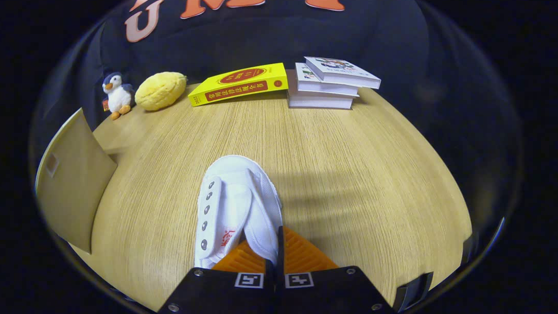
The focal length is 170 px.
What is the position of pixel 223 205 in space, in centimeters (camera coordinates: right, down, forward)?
(-4.5, 4.5, 12.7)

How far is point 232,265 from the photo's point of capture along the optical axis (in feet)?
0.26

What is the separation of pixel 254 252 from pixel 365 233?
14.7cm

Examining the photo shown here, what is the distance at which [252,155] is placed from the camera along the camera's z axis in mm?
265

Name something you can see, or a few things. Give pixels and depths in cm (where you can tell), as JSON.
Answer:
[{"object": "yellow knitted cushion", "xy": [160, 90], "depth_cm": 36.6}, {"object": "yellow book", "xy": [238, 84], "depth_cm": 37.1}, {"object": "storage box", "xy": [71, 179]}, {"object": "small plush penguin", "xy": [117, 94]}, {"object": "pale wood-grain table", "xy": [351, 174], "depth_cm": 23.5}]

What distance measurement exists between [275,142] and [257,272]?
0.23m

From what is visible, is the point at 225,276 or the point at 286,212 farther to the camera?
the point at 286,212

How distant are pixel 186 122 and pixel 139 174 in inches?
6.93

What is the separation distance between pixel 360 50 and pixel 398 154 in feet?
1.78

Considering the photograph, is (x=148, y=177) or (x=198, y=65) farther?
(x=198, y=65)

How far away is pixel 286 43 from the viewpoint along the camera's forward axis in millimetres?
507

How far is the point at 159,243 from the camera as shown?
0.15m

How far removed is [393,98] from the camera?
611 mm

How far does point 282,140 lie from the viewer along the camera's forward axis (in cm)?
28.9

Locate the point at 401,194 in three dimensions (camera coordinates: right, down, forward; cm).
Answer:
(18.8, 6.4, 20.3)

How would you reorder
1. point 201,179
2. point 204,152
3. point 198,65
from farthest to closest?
1. point 198,65
2. point 204,152
3. point 201,179

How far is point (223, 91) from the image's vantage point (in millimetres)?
384

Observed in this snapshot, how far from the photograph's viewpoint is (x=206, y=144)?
0.29 meters
